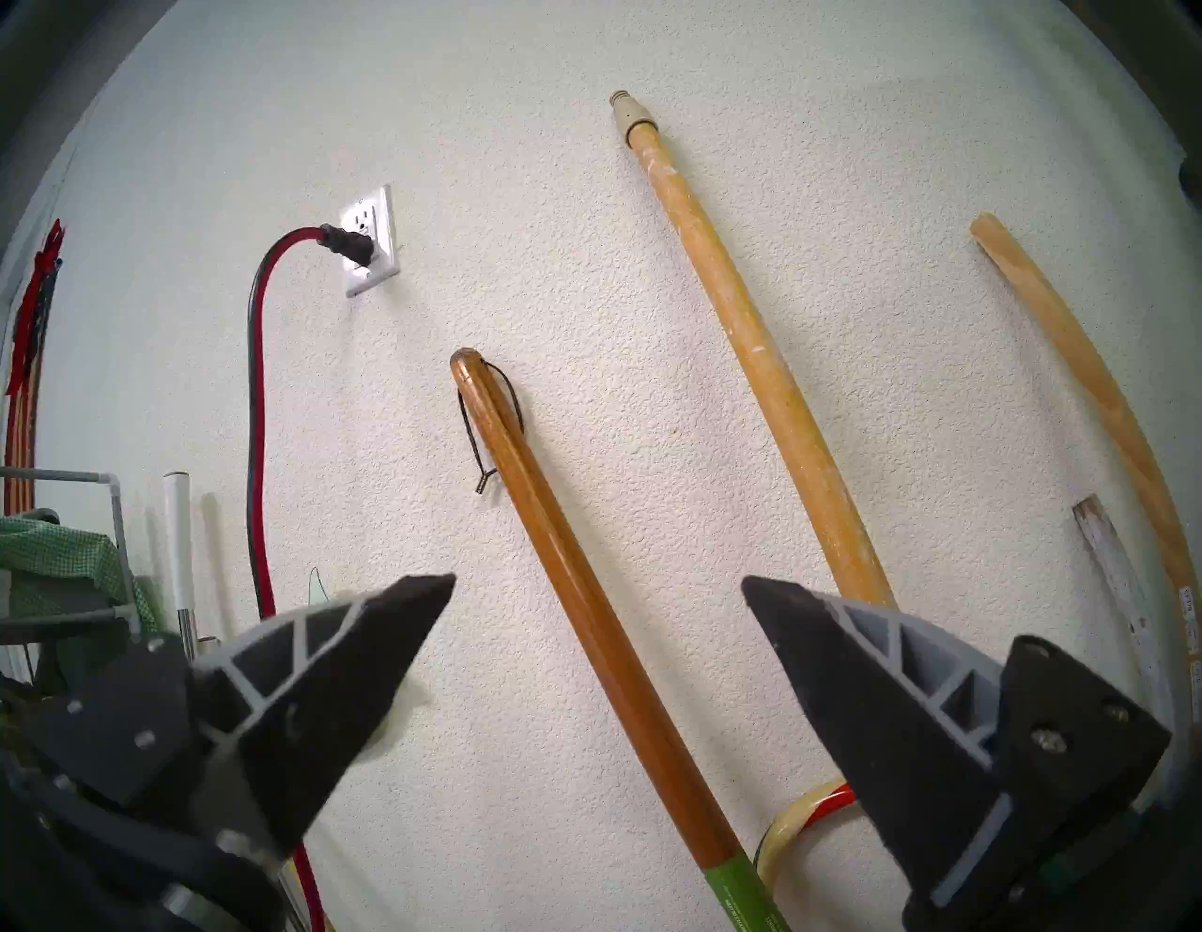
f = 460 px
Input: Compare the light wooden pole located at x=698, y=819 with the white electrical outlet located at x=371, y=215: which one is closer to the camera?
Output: The light wooden pole
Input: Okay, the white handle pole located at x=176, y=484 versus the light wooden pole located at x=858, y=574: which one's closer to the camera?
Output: The light wooden pole
